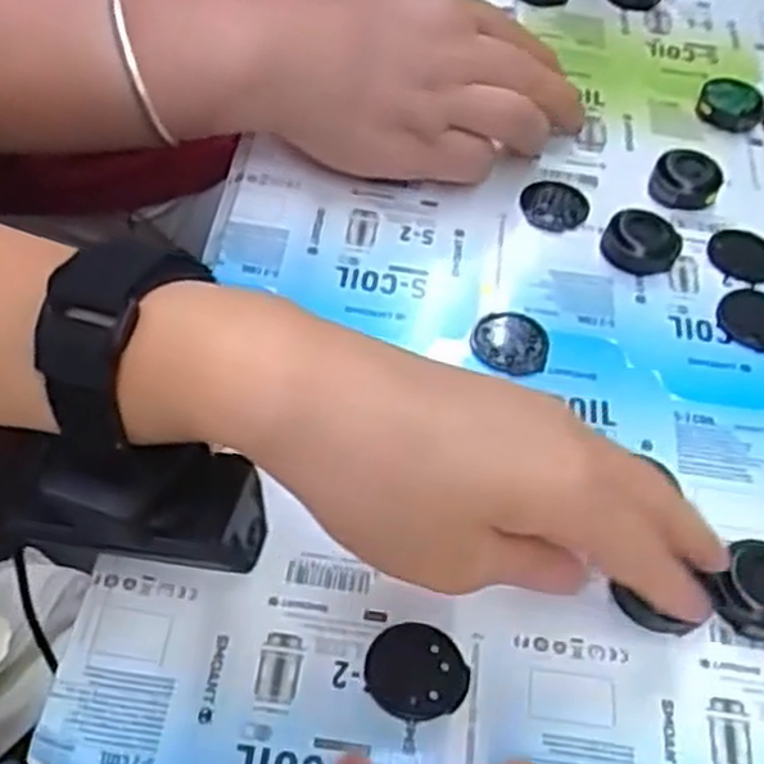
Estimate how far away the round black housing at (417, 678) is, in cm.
27.5
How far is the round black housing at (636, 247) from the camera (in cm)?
38.4
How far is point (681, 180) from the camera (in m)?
0.401
